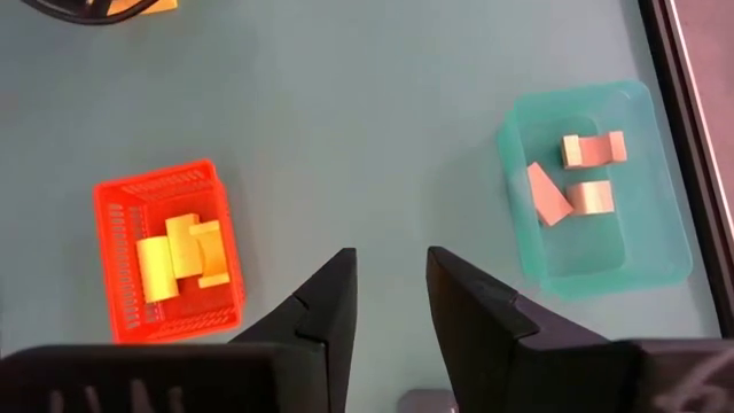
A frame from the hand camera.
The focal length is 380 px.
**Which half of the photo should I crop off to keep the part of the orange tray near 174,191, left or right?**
right

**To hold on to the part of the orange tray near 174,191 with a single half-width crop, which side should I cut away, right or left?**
right

